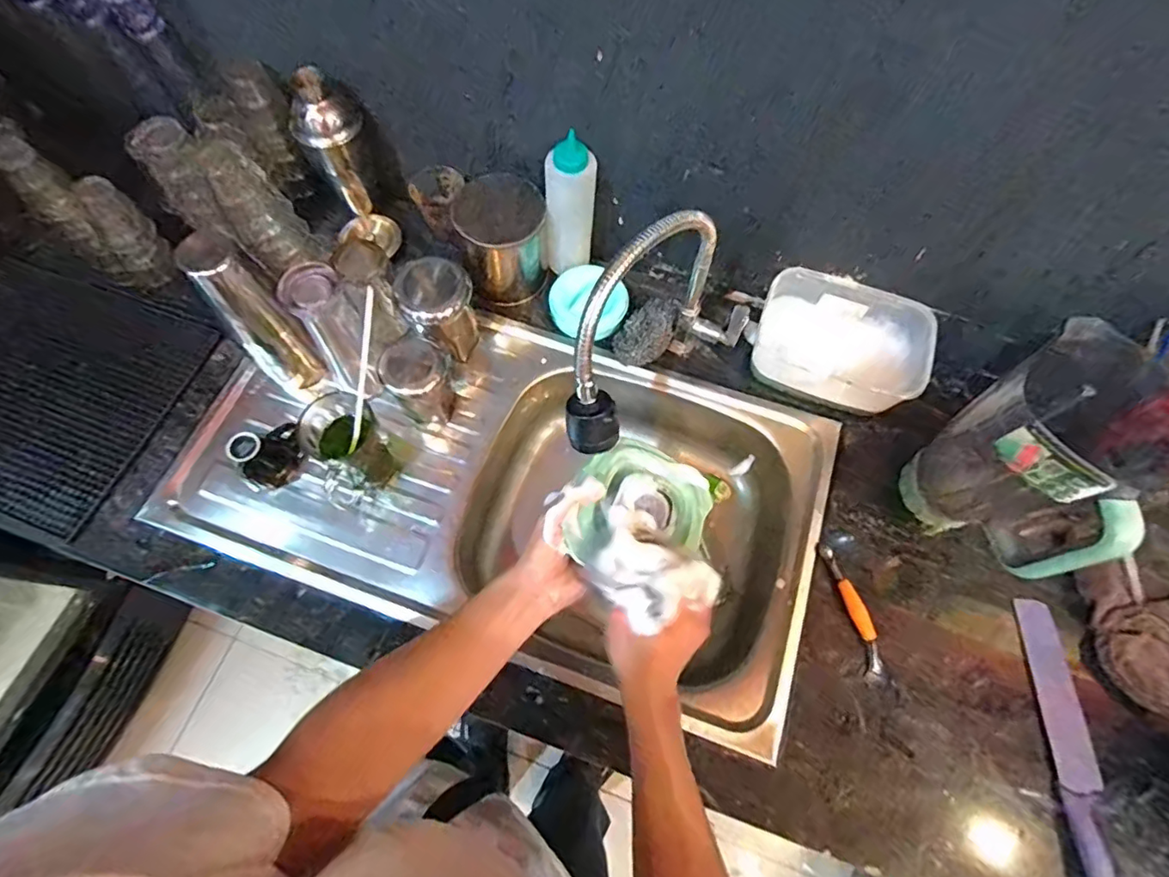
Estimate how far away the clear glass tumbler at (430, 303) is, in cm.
68.6
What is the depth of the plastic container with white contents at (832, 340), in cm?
70.0
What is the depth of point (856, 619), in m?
0.611
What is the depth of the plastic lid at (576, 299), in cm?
74.4
